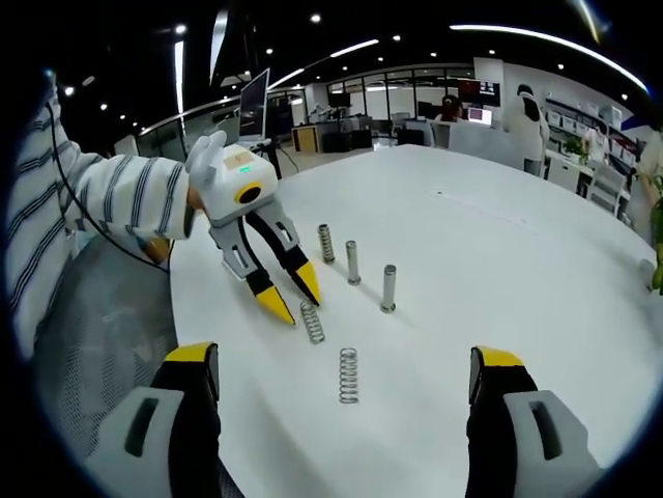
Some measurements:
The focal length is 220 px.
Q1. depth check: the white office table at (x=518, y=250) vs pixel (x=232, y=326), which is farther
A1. the white office table at (x=518, y=250)

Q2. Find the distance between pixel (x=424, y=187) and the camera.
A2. 52.4 cm

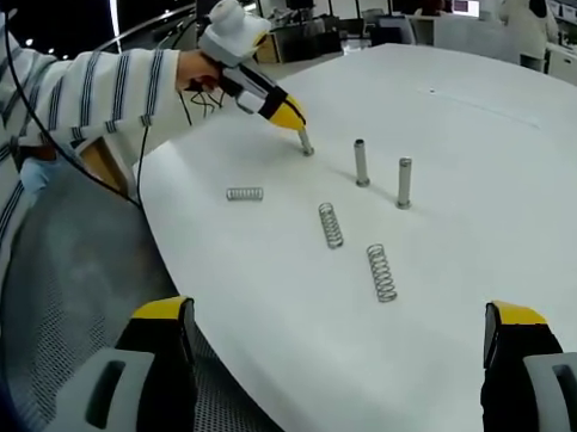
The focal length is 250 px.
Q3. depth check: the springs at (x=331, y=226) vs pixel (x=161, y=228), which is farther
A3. pixel (x=161, y=228)

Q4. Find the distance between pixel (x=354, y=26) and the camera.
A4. 416.9 cm

